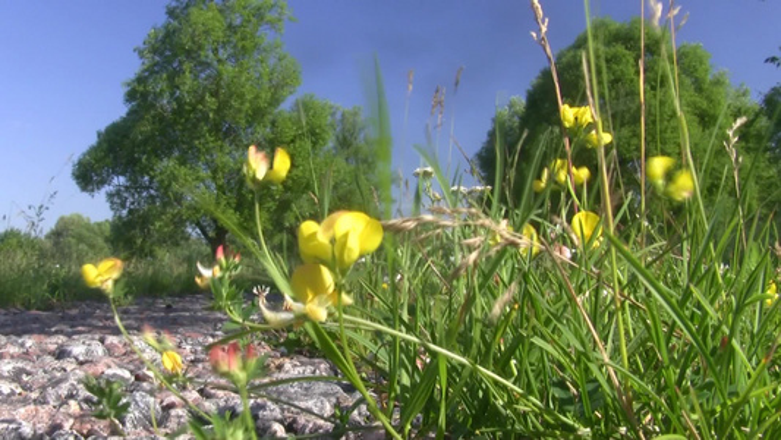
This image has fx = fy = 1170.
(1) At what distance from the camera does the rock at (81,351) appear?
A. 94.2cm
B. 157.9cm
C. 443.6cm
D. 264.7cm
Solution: A.
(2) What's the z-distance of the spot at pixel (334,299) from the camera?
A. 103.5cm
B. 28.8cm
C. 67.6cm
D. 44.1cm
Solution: D.
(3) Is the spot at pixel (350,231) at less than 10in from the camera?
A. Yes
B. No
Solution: B.
